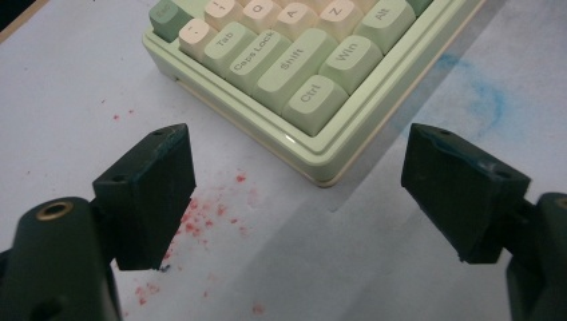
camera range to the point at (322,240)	11.8 centimeters.
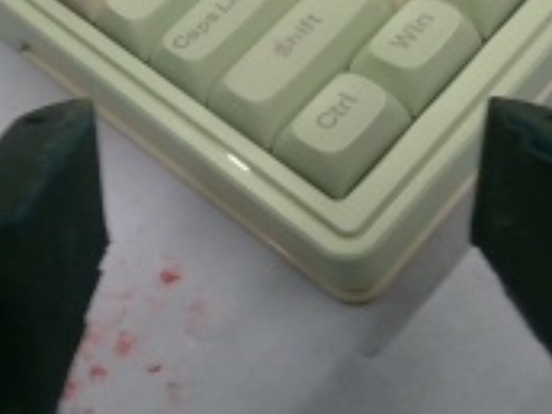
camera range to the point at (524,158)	9.4 centimeters.
